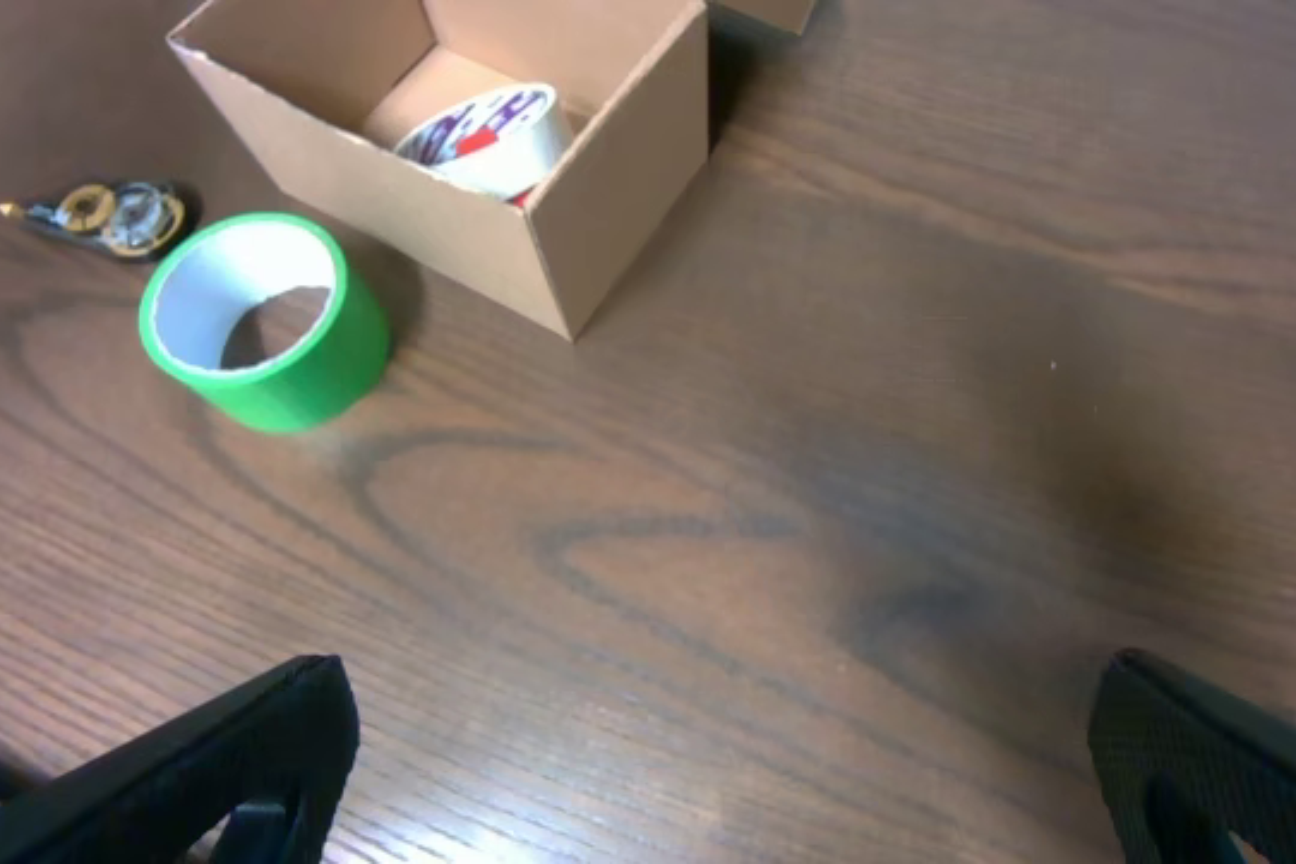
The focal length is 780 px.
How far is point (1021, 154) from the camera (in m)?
0.427
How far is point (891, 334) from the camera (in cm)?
38.1
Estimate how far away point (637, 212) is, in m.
0.377
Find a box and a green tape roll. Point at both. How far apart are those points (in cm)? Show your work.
Box: at (322, 73), depth ~ 39.8 cm
Green tape roll: at (258, 255), depth ~ 36.5 cm
Offset in the image plane ~ 10.2 cm
Depth offset = 39.8 - 36.5 = 3.3 cm
Distance = sqrt(offset in the image plane**2 + depth offset**2) = sqrt(10.2**2 + 3.3**2) = 10.7 cm
